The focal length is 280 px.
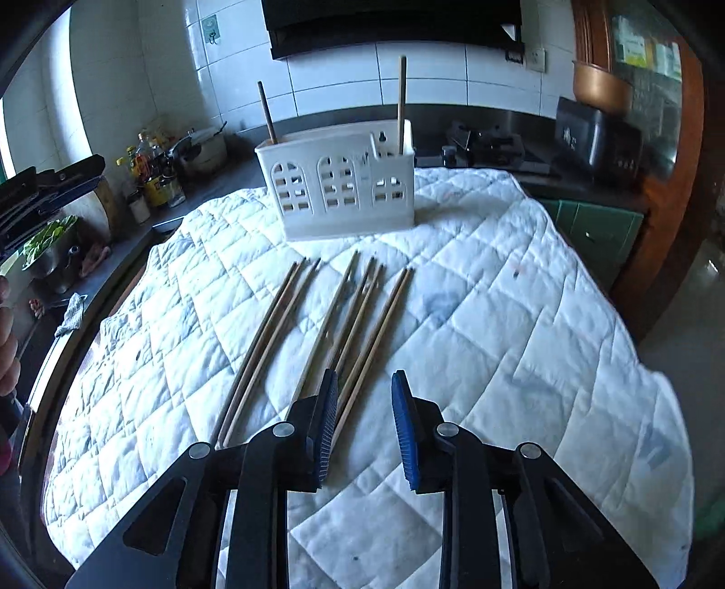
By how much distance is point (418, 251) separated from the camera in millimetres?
336

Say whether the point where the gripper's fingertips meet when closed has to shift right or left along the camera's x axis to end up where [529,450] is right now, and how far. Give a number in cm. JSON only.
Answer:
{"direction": "right", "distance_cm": 4.8}

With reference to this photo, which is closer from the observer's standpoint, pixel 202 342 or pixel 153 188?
pixel 202 342

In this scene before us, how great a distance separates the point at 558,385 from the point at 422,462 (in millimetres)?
198

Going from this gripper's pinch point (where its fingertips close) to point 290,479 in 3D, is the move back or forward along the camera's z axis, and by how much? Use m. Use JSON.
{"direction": "back", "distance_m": 0.064}

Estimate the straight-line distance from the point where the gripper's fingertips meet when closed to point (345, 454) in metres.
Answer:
0.090

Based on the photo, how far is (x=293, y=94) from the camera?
816 mm

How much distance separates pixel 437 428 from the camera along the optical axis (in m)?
0.078

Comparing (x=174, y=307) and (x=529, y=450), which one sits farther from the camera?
(x=174, y=307)

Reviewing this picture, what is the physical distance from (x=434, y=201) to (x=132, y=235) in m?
0.884

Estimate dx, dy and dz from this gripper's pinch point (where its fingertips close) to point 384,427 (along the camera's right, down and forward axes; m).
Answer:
(0.017, 0.053, 0.066)

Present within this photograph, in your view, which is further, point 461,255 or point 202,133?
point 202,133

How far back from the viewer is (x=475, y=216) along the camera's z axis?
14.96 inches

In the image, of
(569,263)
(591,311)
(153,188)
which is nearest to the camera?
(591,311)

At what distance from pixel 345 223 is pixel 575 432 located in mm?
355

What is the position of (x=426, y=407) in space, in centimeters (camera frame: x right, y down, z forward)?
(2.3, 3.5, 9.2)

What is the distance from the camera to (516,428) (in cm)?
17.6

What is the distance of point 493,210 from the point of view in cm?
39.1

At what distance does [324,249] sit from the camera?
361mm

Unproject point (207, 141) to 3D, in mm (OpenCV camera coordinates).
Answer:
(-563, -611, 772)

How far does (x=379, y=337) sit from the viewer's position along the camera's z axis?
0.249 metres

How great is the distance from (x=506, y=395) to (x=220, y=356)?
271 millimetres

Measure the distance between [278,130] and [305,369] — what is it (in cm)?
105.1

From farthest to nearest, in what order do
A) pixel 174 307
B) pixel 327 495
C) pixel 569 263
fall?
pixel 174 307 > pixel 569 263 > pixel 327 495

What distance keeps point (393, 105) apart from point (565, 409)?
3.493 ft

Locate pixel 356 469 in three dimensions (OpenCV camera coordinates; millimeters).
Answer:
(-3, 115, 176)

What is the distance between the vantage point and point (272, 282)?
327 mm
